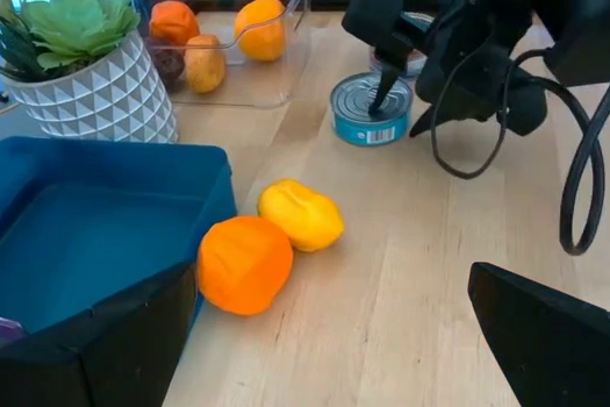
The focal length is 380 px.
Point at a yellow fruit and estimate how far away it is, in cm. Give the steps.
Location: (302, 215)
Edge pixels: (269, 184), (334, 242)
Apparent size = √((334 − 269)² + (242 − 184)²) = 87 px
Actual size ≈ 7.6 cm
Distance from the camera = focal length × actual size / apparent size = 380 × 7.6 / 87 = 33.2 cm
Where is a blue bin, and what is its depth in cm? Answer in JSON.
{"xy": [58, 244], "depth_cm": 36.4}
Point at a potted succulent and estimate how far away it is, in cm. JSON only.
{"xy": [81, 58], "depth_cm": 35.3}
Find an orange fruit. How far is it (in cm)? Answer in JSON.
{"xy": [245, 266], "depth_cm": 27.4}
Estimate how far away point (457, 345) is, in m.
0.267
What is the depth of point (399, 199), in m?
0.355
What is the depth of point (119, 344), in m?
0.070
